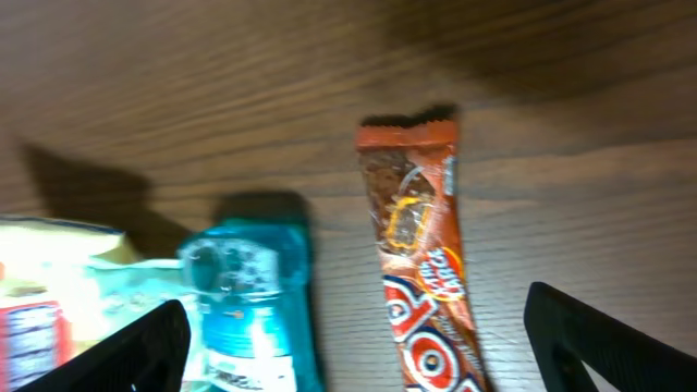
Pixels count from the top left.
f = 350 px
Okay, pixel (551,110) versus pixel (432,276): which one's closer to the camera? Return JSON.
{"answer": "pixel (551,110)"}
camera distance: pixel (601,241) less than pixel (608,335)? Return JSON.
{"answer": false}
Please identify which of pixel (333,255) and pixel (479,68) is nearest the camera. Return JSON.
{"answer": "pixel (479,68)"}
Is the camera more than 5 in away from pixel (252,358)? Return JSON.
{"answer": true}
